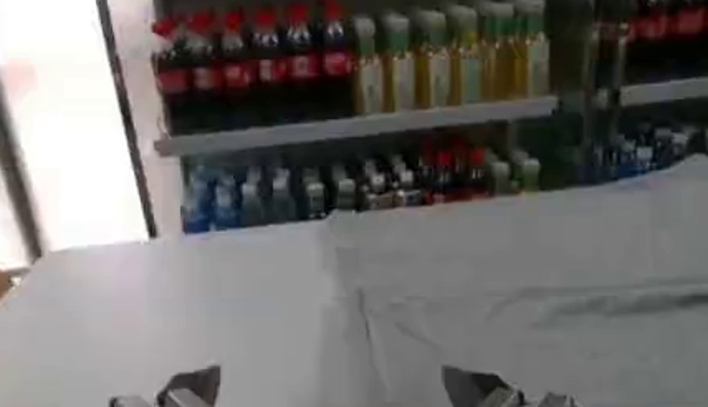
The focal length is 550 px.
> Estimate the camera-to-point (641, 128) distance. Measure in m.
Close to 1.44 m.
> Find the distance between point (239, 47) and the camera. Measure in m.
Approximately 1.16 m.
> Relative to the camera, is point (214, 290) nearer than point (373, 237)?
yes
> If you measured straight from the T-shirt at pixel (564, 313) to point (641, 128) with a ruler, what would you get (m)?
About 1.28 m.
